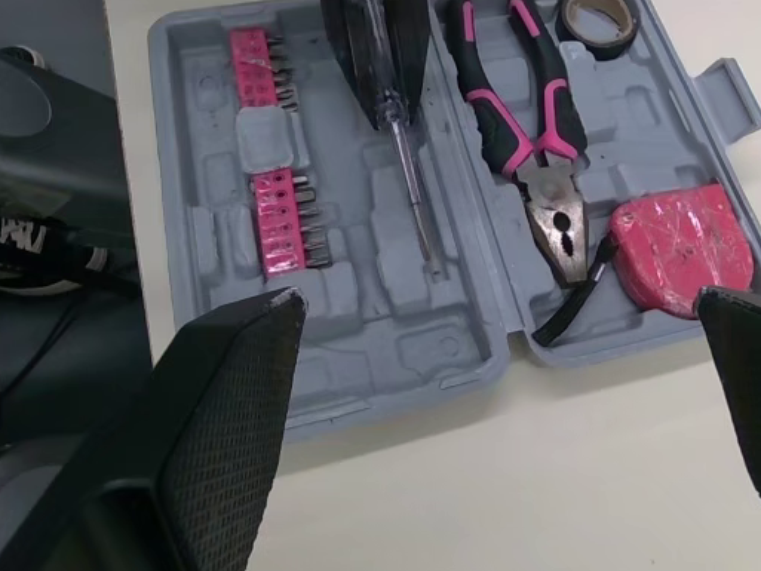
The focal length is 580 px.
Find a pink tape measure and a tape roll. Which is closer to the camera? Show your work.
Pink tape measure: at (678, 236), depth ≈ 25.0 cm
Tape roll: at (595, 12), depth ≈ 30.9 cm
Depths: 25.0 < 30.9
Closer to the camera: pink tape measure
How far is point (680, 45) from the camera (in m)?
0.318
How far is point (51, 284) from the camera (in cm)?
85.5
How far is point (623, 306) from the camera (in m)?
0.250
